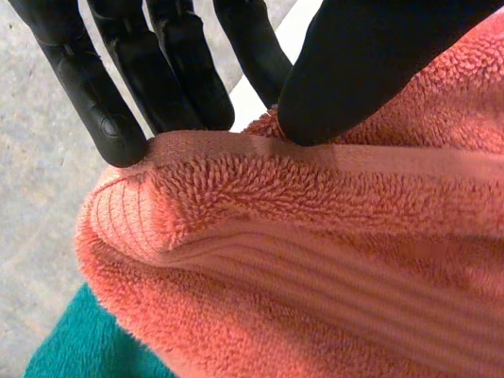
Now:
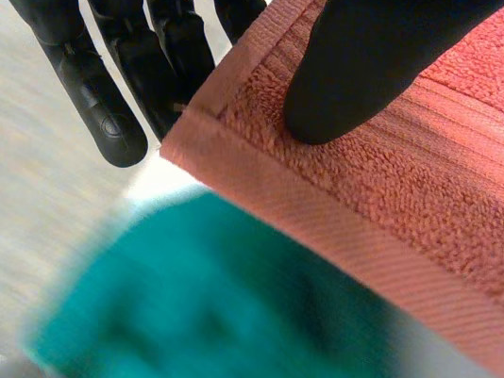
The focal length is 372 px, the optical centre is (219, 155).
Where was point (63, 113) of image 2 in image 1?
[69, 131]
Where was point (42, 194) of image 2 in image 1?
[48, 216]
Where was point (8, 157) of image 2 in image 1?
[13, 178]
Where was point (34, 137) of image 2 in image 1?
[39, 156]
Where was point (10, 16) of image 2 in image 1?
[14, 33]
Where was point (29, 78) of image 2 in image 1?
[34, 96]
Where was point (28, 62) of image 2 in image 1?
[33, 79]
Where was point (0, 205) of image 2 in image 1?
[5, 228]
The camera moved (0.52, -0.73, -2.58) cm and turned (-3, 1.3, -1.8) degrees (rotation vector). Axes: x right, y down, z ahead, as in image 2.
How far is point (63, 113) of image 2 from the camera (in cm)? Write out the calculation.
In image 1: (69, 131)
Lens distortion: small
Without the rotation = (69, 131) rotated by (3, -1.3, 1.8) degrees = (59, 106)
Parallax in y = 106 - 113 = -7 px, too small to triangulate
Depth ~ 56.5 cm
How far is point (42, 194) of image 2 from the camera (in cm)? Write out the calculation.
In image 1: (48, 216)
Lens distortion: small
Without the rotation = (48, 216) rotated by (3, -1.3, 1.8) degrees = (37, 191)
Parallax in x = 37 - 42 = -5 px, too small to triangulate
Depth ~ 56.8 cm
